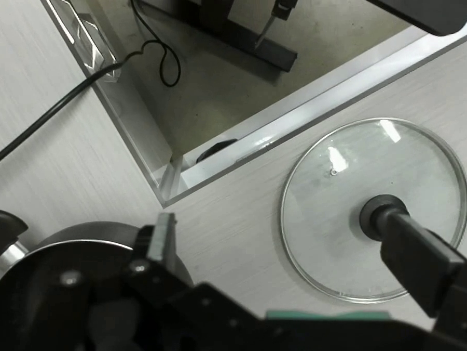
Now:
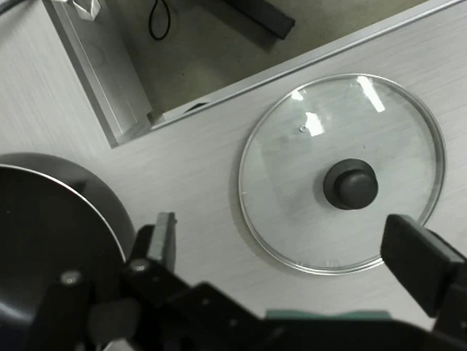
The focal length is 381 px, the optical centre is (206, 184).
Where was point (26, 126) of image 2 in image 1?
[86, 198]
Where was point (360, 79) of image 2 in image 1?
[381, 122]
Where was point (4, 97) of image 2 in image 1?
[66, 175]
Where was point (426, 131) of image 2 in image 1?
[446, 160]
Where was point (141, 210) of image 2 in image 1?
[196, 260]
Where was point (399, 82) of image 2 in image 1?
[413, 120]
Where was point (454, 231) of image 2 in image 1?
out of view
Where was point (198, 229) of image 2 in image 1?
[247, 271]
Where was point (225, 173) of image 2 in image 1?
[267, 218]
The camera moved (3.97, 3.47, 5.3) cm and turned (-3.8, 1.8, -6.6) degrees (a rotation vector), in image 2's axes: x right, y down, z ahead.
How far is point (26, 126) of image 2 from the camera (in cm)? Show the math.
Match in image 1: (86, 198)
Lens distortion: small
With the camera's turn undone = (86, 198) rotated by (3.8, -1.8, 6.6) degrees = (73, 158)
Shift in x = 73 - 26 = 47 px
Pixels from centre = 73 - 206 = -133 px
Depth = (focal length * move right - pixels from centre * move ahead) / shift = (381 * 3.97 - (-133) * 5.3) / 47 = (1512.57 - (-704.9)) / 47 = 2217.47 / 47 = 47.2 cm
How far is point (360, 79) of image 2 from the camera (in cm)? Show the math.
Match in image 1: (381, 122)
Lens distortion: small
With the camera's turn undone = (381, 122) rotated by (3.8, -1.8, 6.6) degrees = (376, 117)
Shift in y = 117 - 79 = 38 px
Pixels from centre = 117 - 184 = -67 px
Depth = (focal length * move down - pixels from centre * move ahead) / shift = (381 * 3.47 - (-67) * 5.3) / 38 = (1322.07 - (-355.1)) / 38 = 1677.17 / 38 = 44.1 cm
